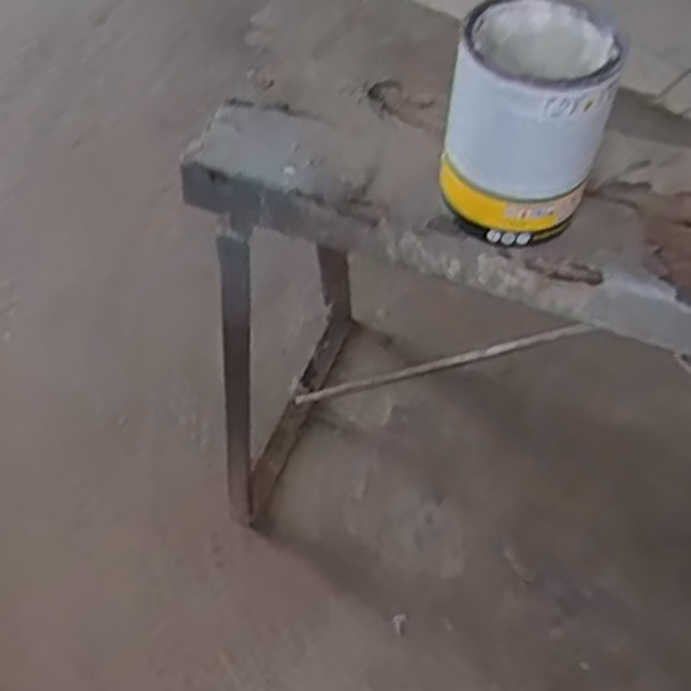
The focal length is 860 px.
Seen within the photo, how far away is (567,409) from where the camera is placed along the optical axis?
1048mm

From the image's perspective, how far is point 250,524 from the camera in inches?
36.91

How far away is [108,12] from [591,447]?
101.9cm

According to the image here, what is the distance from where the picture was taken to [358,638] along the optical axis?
2.846 feet

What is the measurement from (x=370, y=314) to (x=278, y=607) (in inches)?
16.33

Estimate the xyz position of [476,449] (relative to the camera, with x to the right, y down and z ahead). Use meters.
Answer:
(0.149, 0.118, 0.976)

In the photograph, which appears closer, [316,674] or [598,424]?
[316,674]

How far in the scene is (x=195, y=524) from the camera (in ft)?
2.977

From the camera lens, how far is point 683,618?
0.892 m

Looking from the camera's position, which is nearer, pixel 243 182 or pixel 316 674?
pixel 243 182

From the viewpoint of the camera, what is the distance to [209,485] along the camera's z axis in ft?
3.030

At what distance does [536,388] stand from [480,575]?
0.248 m

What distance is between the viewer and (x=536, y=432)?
3.638ft

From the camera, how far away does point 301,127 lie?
646 mm

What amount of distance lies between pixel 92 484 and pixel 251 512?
0.569 ft

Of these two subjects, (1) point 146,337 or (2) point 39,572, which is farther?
(1) point 146,337

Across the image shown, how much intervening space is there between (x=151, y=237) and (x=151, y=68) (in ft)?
1.352

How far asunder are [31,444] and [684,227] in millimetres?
703

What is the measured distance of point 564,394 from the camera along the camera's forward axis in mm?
1026

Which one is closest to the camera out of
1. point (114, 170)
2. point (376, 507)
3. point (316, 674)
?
point (316, 674)

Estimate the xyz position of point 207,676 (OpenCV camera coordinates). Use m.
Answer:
(-0.136, 0.327, 0.842)

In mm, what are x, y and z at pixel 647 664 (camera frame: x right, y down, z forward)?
(305, 323, 869)

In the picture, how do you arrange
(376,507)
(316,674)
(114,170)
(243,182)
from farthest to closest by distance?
(114,170)
(376,507)
(316,674)
(243,182)
